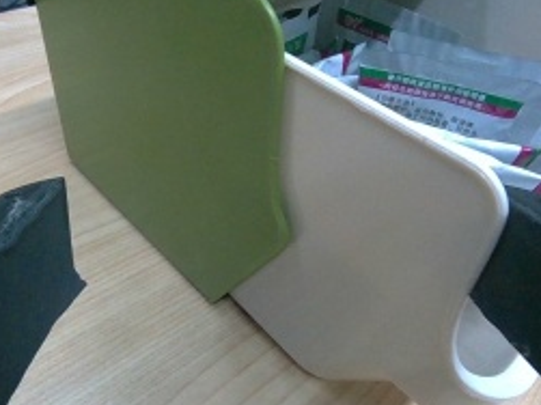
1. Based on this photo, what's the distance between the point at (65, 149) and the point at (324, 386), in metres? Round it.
About 0.18 m
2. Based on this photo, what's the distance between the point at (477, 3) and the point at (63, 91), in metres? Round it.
About 0.18 m
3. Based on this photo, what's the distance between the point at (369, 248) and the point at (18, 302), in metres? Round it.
About 0.07 m
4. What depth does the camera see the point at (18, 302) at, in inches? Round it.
About 3 in
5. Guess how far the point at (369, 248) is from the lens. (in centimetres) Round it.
About 10 cm
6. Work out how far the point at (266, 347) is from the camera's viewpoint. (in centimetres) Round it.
About 18 cm
